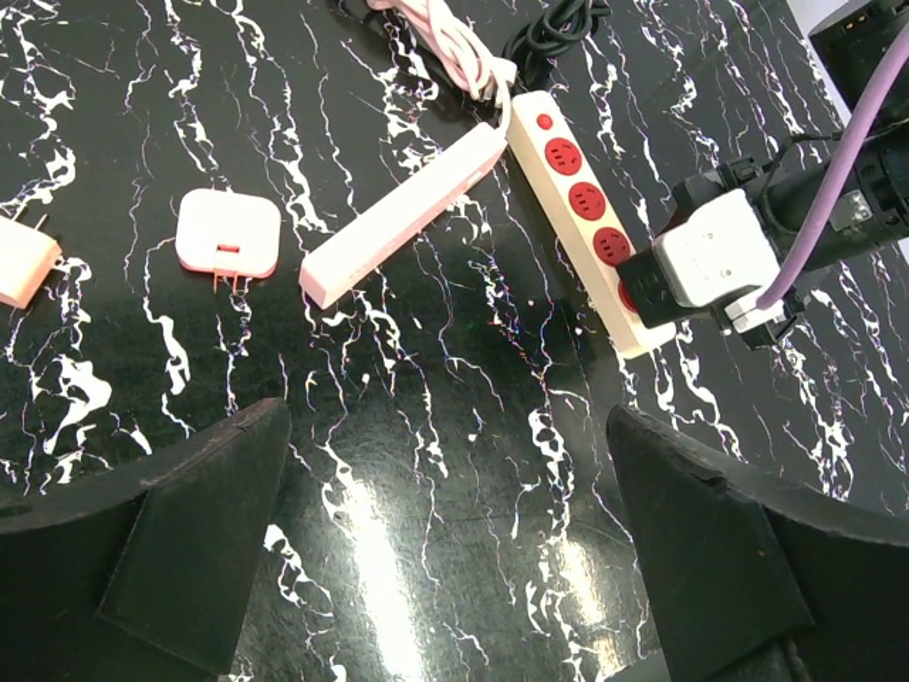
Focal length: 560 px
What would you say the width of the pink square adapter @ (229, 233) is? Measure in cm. I'd put it at 6.4 centimeters.
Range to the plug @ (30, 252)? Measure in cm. Depth: 32.1 centimeters.
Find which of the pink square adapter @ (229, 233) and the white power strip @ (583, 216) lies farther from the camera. Probably the white power strip.
